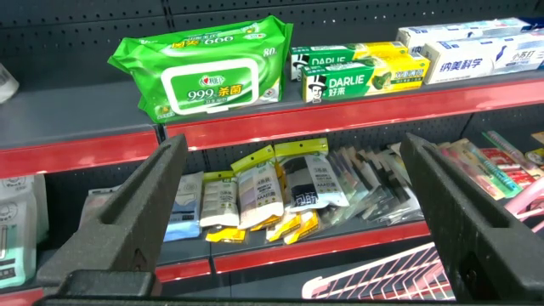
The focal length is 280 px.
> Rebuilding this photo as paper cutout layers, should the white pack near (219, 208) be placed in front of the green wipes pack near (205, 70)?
No.
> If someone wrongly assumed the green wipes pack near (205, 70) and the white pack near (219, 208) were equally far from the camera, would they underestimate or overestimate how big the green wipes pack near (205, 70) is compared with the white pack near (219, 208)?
Overestimate.
